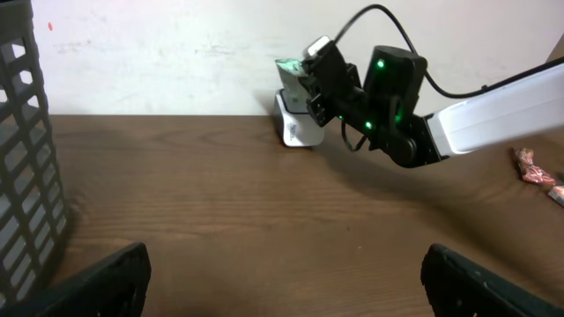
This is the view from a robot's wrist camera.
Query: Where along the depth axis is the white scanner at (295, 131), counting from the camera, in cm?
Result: 56.8cm.
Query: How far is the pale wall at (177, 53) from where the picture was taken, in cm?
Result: 57.6cm.
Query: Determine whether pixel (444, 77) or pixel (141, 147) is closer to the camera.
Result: Pixel (141, 147).
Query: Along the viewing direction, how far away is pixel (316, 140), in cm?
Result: 59.0cm.
